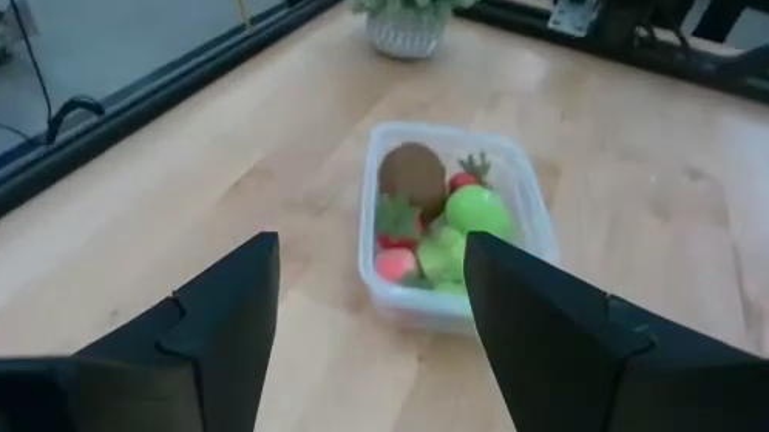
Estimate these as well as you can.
### need to line the fingers up with the green ball seen at (476, 213), which way, left or right?
right

### Is the small red strawberry seen at (462, 179) within a radius of 100 mm around the gripper fingertips?
no

### Is the red toy strawberry seen at (397, 215) leftward or rightward of the gripper?
right

